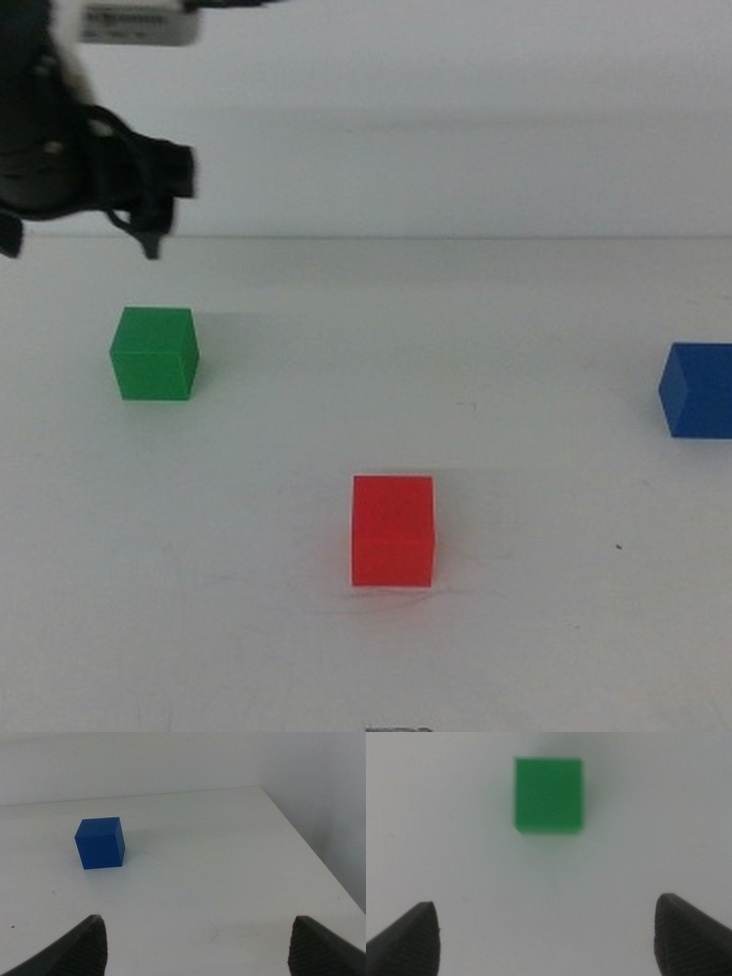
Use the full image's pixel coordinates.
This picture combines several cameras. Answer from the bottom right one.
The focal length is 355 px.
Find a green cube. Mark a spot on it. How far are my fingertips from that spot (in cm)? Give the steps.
Where the fingertips would meet: at (553, 922), depth: about 11.9 cm
Green cube: at (549, 795), depth: about 25.4 cm
Forward = object depth - fingertip depth = 25.4 - 11.9 = 13.5 cm
Right of the fingertips: about 0.1 cm
Down from the fingertips: about -5.8 cm
Straight-line distance = sqrt(forward^2 + right^2 + down^2) = sqrt(13.5^2 + 0.1^2 + (-5.8)^2) = 14.7 cm
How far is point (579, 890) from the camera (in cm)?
29.7
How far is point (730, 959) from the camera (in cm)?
7.7
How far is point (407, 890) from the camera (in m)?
0.303
